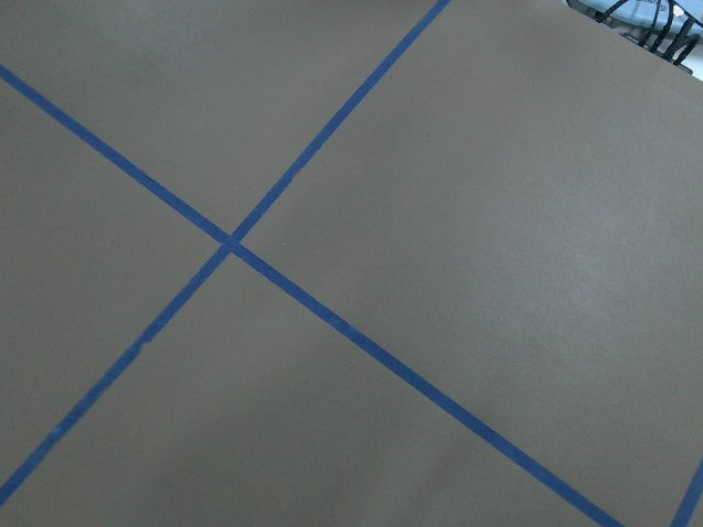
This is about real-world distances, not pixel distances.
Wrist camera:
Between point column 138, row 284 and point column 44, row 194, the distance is 11.8 cm.
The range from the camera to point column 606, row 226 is 43.5 cm.
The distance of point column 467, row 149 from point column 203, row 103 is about 24.1 cm.
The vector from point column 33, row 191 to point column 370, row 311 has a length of 30.0 cm.
